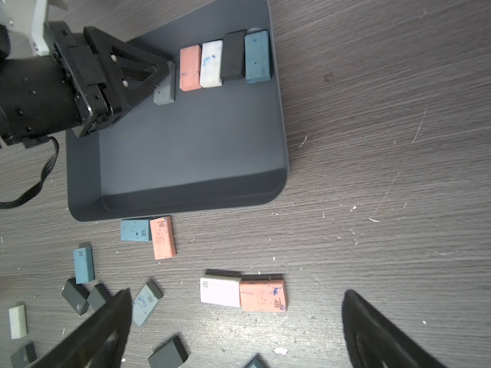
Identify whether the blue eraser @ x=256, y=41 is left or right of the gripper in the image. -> right
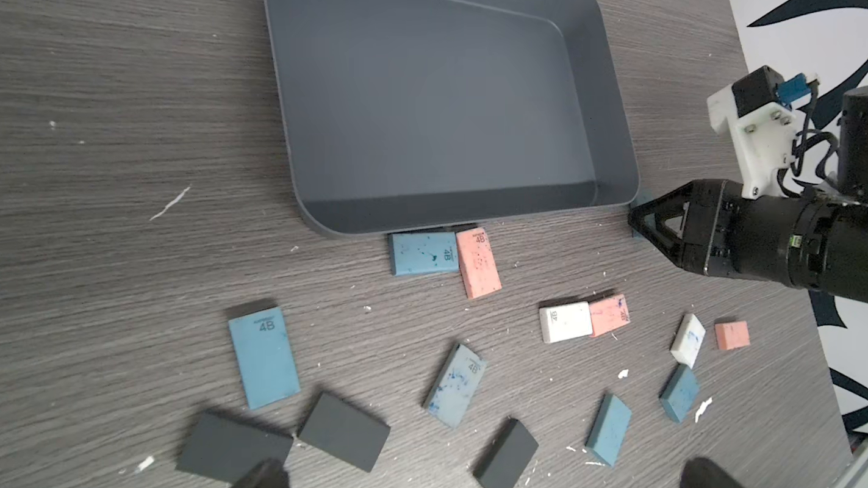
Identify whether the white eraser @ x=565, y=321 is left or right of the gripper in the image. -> right
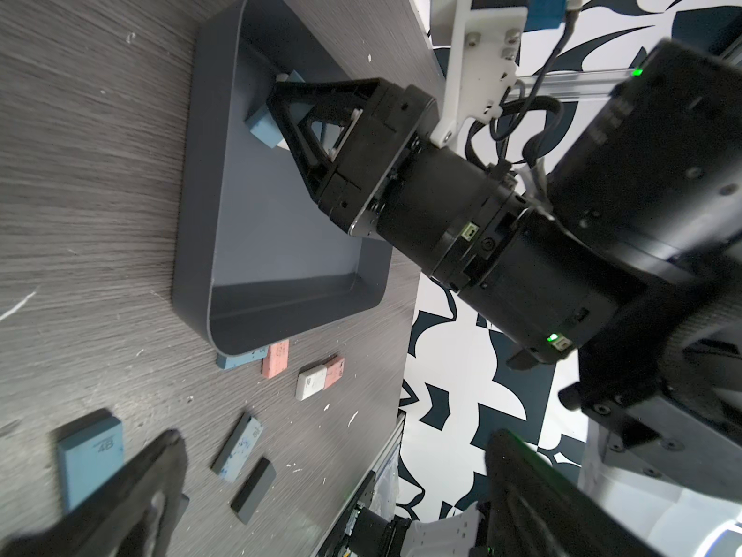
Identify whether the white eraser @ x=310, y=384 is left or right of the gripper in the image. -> left
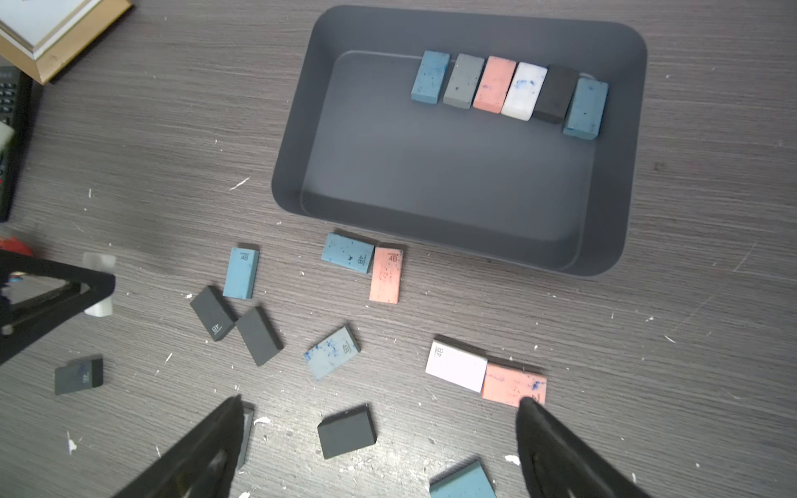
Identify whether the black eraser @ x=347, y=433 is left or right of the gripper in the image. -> left
